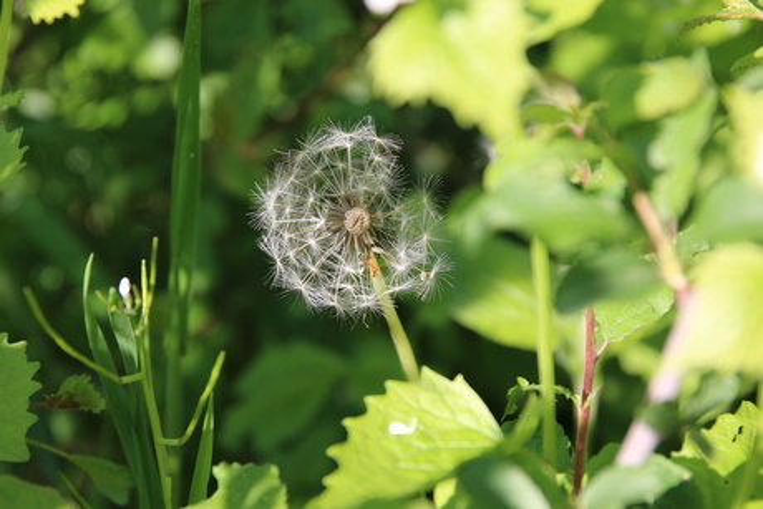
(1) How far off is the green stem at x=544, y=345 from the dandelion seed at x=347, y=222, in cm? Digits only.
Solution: 6.8
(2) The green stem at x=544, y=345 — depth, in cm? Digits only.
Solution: 31.5
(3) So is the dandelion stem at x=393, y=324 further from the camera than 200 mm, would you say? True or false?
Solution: True
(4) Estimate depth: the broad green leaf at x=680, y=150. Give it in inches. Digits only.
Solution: 10.7
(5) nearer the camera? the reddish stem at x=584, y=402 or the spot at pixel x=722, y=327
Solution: spot at pixel x=722, y=327
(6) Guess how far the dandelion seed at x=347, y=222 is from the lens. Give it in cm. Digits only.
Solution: 35.8
